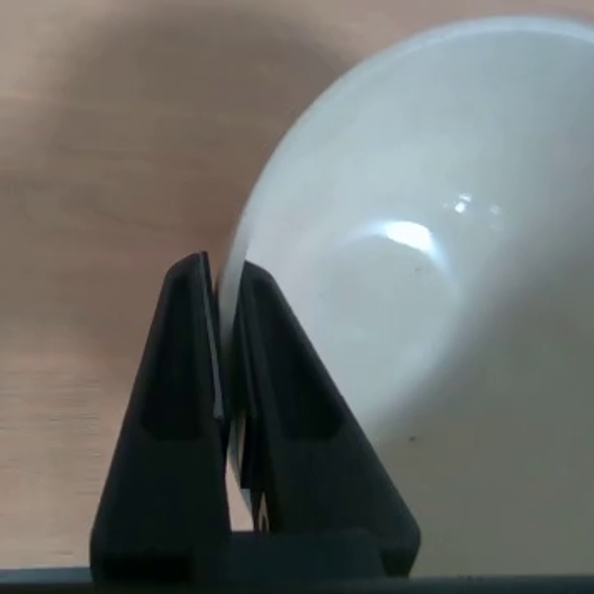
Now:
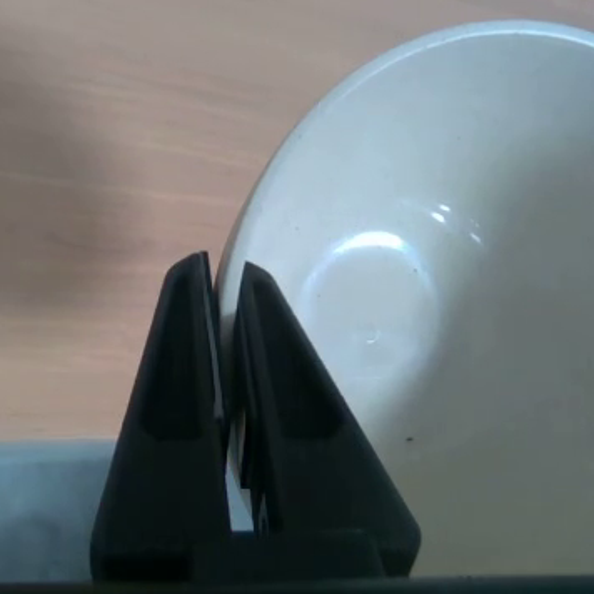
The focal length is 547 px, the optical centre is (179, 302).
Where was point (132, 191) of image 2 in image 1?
[232, 122]
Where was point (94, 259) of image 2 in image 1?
[160, 250]
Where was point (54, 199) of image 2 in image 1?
[91, 142]
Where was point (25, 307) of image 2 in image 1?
[39, 340]
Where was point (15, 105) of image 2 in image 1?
out of view
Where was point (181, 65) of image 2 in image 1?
out of view
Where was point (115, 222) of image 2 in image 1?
[200, 182]
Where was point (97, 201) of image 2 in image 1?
[168, 143]
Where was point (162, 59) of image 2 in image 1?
out of view
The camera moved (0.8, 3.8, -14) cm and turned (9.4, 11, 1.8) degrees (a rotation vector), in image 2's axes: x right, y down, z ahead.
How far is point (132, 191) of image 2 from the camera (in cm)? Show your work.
Match in image 1: (232, 122)
Lens distortion: small
Without the rotation = (232, 122) rotated by (-9.4, -11, -1.8) degrees = (122, 217)
Shift in y = 217 - 191 = 26 px
Pixels from centre = 217 - 302 = -85 px
Depth = (focal length × move down - pixels from centre × move ahead) / shift = (547 × 3.8 - (-85) × (-14)) / 26 = (2078.6 - 1190) / 26 = 888.6 / 26 = 34.2 cm
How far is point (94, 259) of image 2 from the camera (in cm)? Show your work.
Match in image 1: (160, 250)
Lens distortion: small
Without the rotation = (160, 250) rotated by (-9.4, -11, -1.8) degrees = (53, 342)
Shift in y = 342 - 259 = 83 px
Pixels from centre = 342 - 302 = 40 px
Depth = (focal length × move down - pixels from centre × move ahead) / shift = (547 × 3.8 - 40 × (-14)) / 83 = (2078.6 - (-560)) / 83 = 2638.6 / 83 = 31.8 cm
